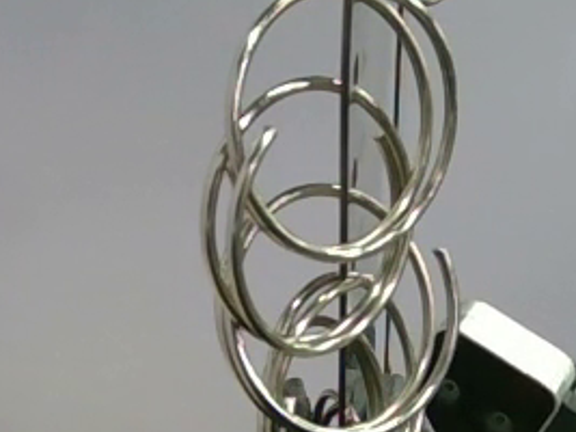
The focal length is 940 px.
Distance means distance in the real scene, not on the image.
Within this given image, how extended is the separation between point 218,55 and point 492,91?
0.777ft

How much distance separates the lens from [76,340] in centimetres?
89.3

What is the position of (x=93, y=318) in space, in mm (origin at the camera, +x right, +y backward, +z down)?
(-180, -886, 97)

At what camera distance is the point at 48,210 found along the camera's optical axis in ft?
2.877

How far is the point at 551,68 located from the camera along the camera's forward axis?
76.7 cm

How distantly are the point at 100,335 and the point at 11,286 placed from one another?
96mm

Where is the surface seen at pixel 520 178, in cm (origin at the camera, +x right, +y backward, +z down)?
(19.9, -78.6, -3.2)

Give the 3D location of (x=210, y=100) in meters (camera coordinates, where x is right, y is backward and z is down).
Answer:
(-0.066, -0.830, -0.100)

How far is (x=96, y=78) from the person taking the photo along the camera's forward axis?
2.781 ft

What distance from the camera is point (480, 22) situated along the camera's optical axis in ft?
2.535

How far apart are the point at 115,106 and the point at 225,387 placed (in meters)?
0.274

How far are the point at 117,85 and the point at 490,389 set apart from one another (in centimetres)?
63.4

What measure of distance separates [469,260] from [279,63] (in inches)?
9.29

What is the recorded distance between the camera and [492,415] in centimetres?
27.0

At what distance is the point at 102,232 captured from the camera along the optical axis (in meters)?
0.870

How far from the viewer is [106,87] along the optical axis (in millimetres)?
847

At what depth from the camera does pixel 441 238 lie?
0.808 metres
